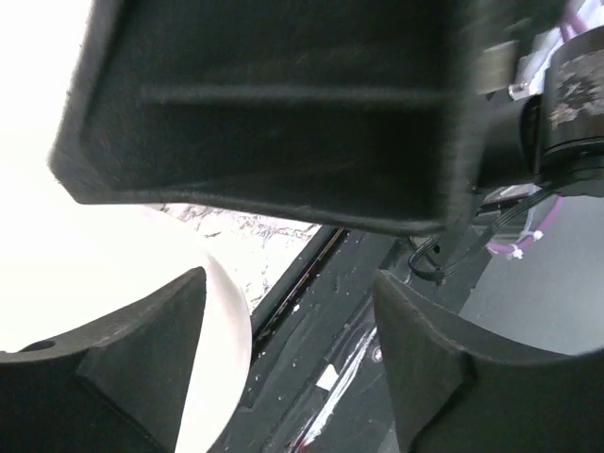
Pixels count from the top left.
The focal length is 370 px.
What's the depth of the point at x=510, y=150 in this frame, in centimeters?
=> 25.1
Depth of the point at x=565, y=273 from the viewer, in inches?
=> 15.0
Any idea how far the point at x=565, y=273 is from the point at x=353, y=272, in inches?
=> 10.4
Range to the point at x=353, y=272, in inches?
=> 10.3
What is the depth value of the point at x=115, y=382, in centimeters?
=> 7.9
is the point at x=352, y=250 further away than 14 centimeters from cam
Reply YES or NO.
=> YES
